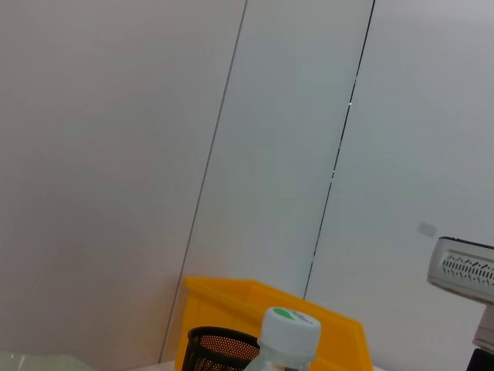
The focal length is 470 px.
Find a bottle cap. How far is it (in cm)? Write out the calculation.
Pixel: (289, 329)
Endpoints: (262, 325), (318, 339)
Span in pixels = sqrt((318 - 262)**2 + (339 - 325)**2) = 58 px
Actual span ~ 3.0 cm
Depth = focal length * actual span / span in pixels = 470 * 3.0 / 58 = 24.3 cm
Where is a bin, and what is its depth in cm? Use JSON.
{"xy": [255, 297], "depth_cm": 68.7}
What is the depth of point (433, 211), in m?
0.87
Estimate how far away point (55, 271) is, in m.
0.47
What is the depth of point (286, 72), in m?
0.76
